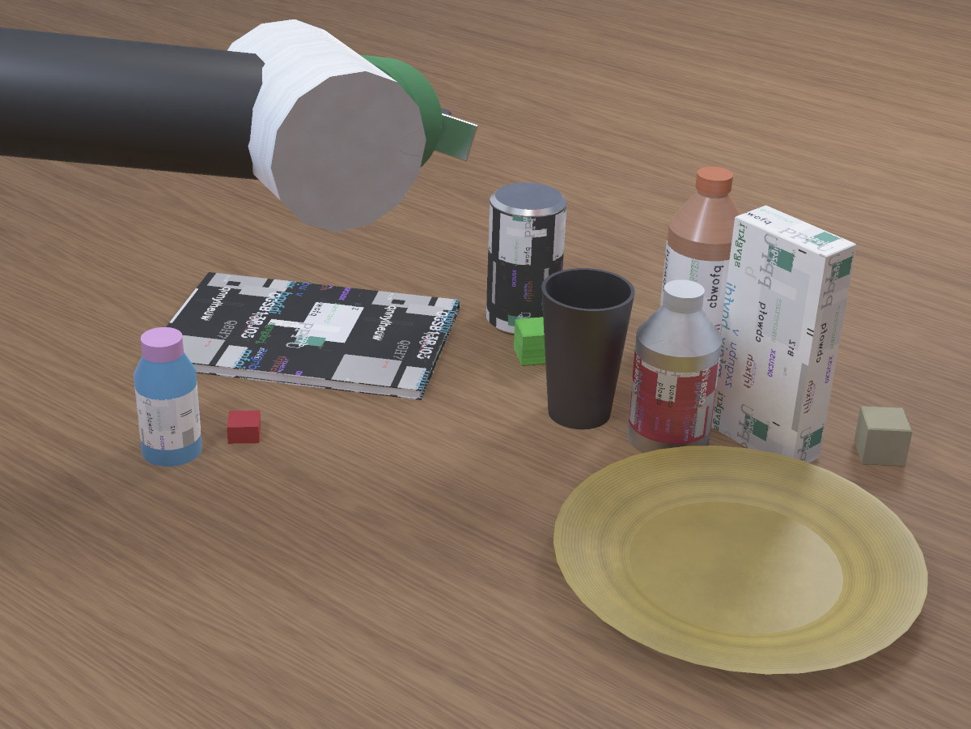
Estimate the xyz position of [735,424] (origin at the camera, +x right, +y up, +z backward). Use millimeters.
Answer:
(196, -47, -1152)

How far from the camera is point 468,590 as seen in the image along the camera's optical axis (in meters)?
0.988

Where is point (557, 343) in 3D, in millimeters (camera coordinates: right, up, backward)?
(55, 16, -1129)

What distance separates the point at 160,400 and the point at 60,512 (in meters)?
0.106

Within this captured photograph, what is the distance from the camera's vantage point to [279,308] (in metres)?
1.307

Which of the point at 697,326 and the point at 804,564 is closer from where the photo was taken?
the point at 804,564

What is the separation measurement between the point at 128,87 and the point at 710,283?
2.130ft

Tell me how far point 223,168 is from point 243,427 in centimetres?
44.0

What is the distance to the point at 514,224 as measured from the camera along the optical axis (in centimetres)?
123.9

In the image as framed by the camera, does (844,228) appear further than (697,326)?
Yes

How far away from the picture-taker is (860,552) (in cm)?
102.3

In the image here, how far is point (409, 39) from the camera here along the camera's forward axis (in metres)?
2.010

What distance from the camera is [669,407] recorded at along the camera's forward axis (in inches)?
43.65

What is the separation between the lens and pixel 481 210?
5.007 feet

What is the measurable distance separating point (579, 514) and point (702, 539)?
8.9 cm

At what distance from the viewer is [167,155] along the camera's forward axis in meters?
0.707

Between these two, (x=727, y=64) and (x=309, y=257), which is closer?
(x=309, y=257)
